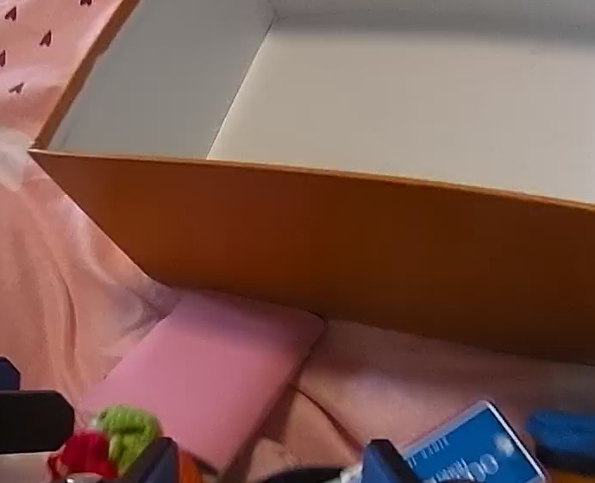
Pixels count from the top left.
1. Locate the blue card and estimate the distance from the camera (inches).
(489, 455), 7.8 inches
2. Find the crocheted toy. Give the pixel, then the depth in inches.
(118, 435), 8.0 inches
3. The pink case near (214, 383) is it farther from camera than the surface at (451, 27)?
No.
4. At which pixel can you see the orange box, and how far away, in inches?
(419, 254), 8.8 inches
